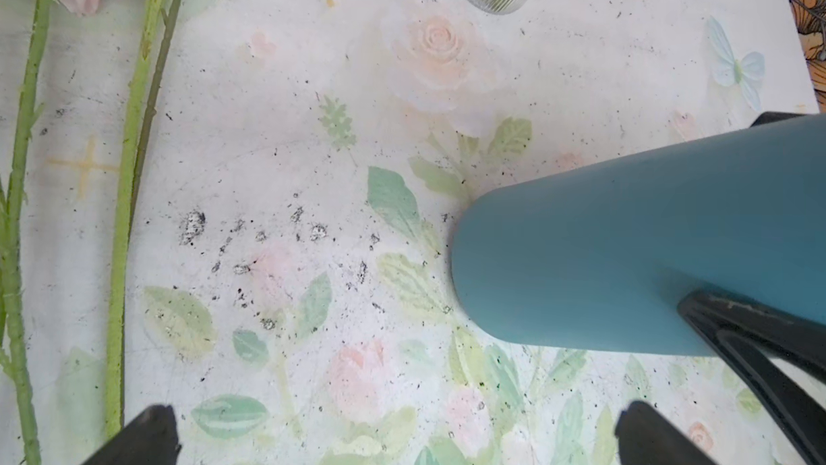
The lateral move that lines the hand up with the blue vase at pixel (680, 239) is 106 mm to the right.
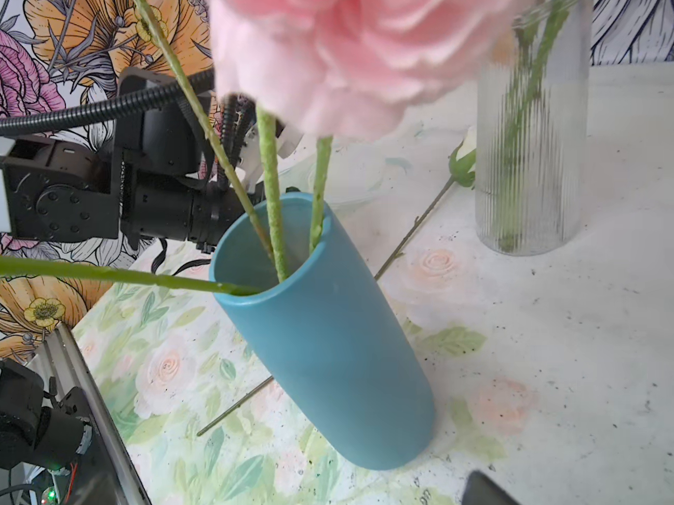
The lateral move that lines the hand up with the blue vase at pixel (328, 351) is 23 mm to the right.
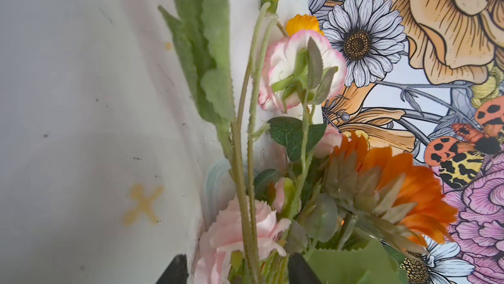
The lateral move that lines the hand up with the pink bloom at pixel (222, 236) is 9 mm to the left.
